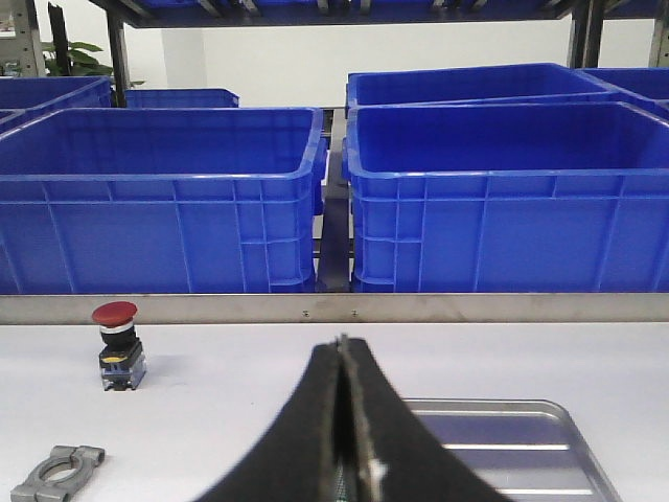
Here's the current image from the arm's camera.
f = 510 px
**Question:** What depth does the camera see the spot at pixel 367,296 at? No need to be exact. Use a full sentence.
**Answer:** The distance between the lens and the spot at pixel 367,296 is 59 cm.

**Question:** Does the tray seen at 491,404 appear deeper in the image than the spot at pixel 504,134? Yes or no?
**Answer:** No.

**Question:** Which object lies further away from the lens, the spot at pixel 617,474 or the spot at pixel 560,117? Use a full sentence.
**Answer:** Looking at the spot at pixel 617,474 and the spot at pixel 560,117, the one further back is the spot at pixel 560,117.

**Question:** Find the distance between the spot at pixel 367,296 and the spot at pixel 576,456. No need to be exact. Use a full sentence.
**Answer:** Between the spot at pixel 367,296 and the spot at pixel 576,456, the distance is 27 cm.

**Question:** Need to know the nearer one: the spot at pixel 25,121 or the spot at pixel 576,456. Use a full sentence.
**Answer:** Between the spot at pixel 25,121 and the spot at pixel 576,456, the one more in the foreground is the spot at pixel 576,456.

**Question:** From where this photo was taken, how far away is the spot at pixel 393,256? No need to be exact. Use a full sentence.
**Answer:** The camera depth at the spot at pixel 393,256 is 58 cm.

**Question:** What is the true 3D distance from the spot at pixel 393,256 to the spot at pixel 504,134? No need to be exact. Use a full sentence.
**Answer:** The 3D distance between the spot at pixel 393,256 and the spot at pixel 504,134 comes to 36 cm.

